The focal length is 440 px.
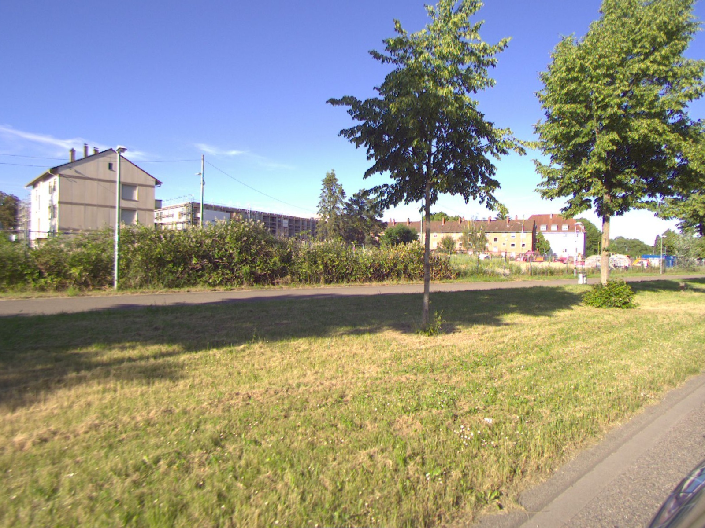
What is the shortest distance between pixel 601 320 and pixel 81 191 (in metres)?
51.7

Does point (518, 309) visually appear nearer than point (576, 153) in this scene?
Yes

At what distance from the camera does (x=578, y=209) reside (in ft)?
55.0

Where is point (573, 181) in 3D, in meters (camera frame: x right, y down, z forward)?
(8.27, -3.00, 16.46)

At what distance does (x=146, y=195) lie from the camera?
52023 millimetres

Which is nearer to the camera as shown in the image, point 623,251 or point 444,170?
point 444,170

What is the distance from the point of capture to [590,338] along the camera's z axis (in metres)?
8.30

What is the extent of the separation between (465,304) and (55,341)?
10.7m

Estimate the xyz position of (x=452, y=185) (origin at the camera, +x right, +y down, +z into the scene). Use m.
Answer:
(2.10, -1.59, 9.23)

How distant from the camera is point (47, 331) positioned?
295 inches

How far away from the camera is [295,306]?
37.7ft

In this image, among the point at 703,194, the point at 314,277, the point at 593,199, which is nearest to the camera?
the point at 593,199

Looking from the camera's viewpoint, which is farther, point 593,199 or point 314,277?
point 314,277

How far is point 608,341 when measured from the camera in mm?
7847

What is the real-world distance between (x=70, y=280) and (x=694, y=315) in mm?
18339

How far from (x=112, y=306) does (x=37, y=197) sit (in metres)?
54.7

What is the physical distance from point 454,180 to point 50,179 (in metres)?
54.3

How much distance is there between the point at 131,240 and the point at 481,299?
12.5 m

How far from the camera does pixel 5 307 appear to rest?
10.2 m

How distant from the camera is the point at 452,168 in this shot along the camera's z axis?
9.30m

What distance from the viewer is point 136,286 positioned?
1447 cm

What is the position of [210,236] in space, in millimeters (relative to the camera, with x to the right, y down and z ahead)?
(-5493, -1037, 16861)

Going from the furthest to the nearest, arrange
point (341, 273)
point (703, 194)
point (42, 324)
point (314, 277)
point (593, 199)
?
point (703, 194)
point (341, 273)
point (314, 277)
point (593, 199)
point (42, 324)
